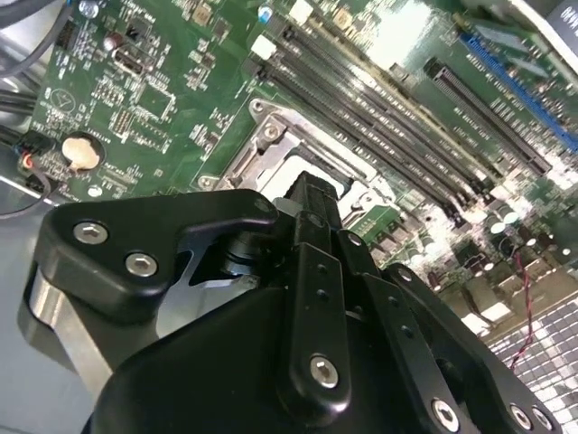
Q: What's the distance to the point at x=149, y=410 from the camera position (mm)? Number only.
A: 52
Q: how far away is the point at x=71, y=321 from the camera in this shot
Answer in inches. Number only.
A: 2.8
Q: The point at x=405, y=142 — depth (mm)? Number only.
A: 197
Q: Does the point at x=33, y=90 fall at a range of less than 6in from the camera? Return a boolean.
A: false
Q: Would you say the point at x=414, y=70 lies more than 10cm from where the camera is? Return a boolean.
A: true
